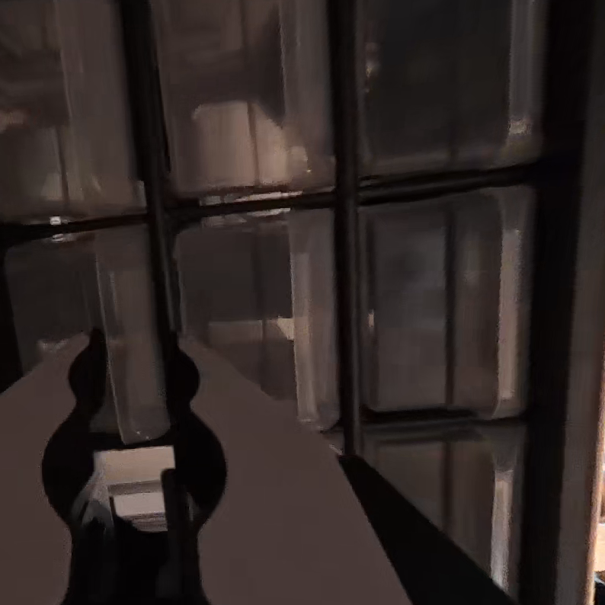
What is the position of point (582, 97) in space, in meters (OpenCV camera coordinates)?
(0.055, -0.041, 0.158)

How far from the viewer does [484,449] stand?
6.74 inches

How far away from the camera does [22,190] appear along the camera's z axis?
14.6 cm

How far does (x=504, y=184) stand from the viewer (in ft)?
0.548

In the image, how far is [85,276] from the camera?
5.91 inches

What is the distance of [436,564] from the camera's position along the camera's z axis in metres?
0.080

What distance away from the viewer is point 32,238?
149 millimetres

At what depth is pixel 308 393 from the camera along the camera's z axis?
0.534ft

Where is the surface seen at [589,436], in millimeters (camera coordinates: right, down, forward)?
(66, 35, 170)

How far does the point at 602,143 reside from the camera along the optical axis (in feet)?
0.523

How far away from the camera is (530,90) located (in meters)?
0.159
